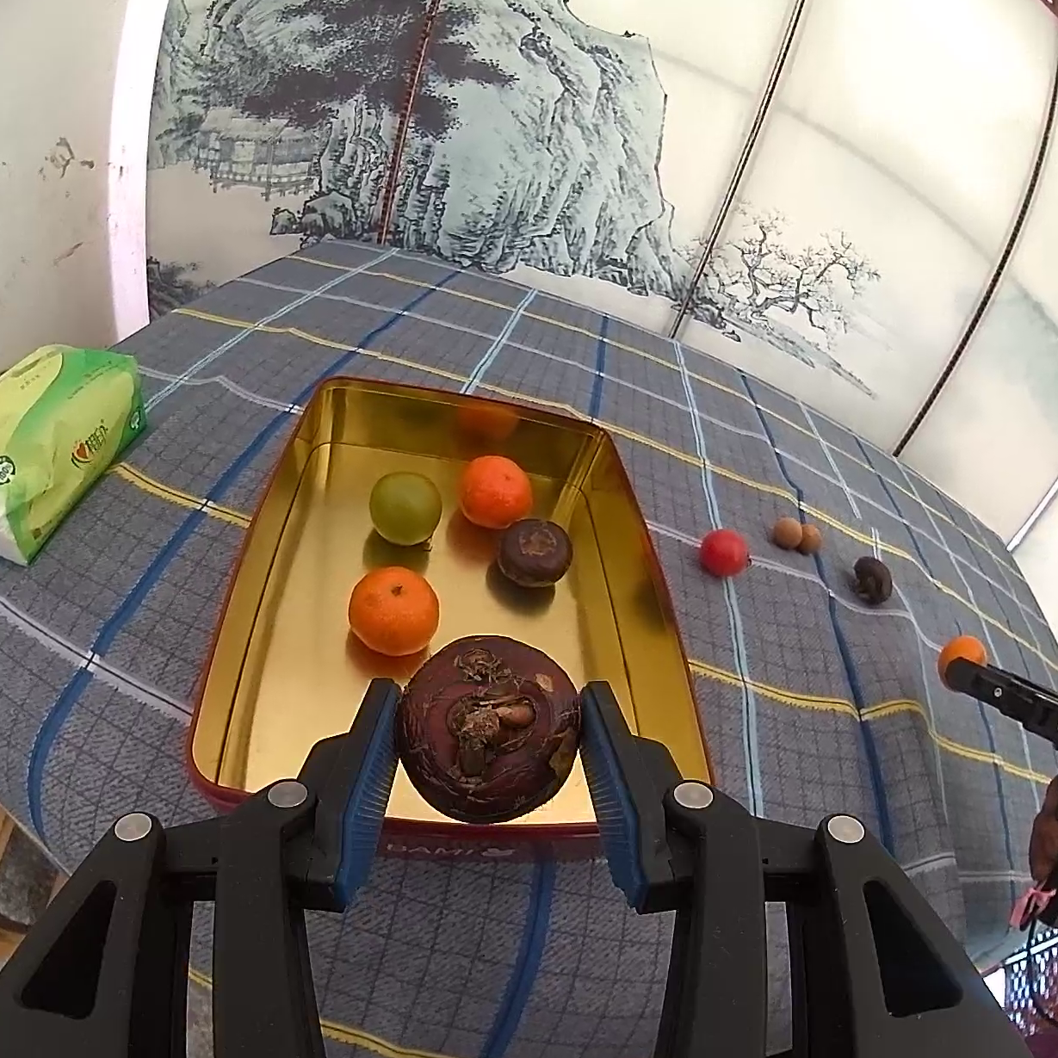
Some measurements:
To get to the green fruit @ 406,503, does the dark brown fruit @ 487,720 need to travel up or down in the frame?
=> up
Is the green fruit @ 406,503 less than 8 cm in width?
=> yes
I'm curious, is the dark brown fruit @ 487,720 wider than 8 cm?
=> no
If the dark brown fruit @ 487,720 were picked up and set down at the smaller brown fruit @ 788,529, which way would it have moved across the image: left or right?
=> right
With the smaller brown fruit @ 788,529 as the goal, is the required motion of the green fruit @ 406,503 to the left or to the right in the image?
=> right
If someone dragged the dark brown fruit @ 487,720 to the smaller brown fruit @ 788,529, would that drag bring the object closer to the camera or farther from it?
=> farther
Does sliding the green fruit @ 406,503 across to the dark brown fruit @ 487,720 bring it closer to the camera or take it farther from the camera?
=> closer
